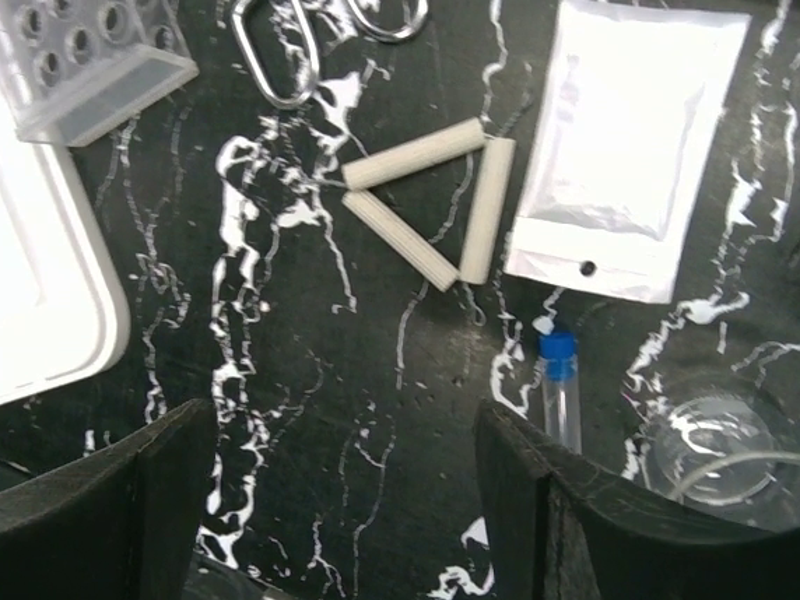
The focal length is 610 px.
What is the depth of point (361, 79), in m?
0.239
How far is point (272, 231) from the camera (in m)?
0.267
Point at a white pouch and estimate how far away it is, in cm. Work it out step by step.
Location: (641, 62)
Endpoints: (538, 126), (705, 161)
Apparent size = sqrt((705 - 538)^2 + (161 - 126)^2) = 171 px
True size: about 5.8 cm
Depth = focal length * true size / apparent size = 610 * 5.8 / 171 = 20.7 cm
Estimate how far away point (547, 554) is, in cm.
8.9
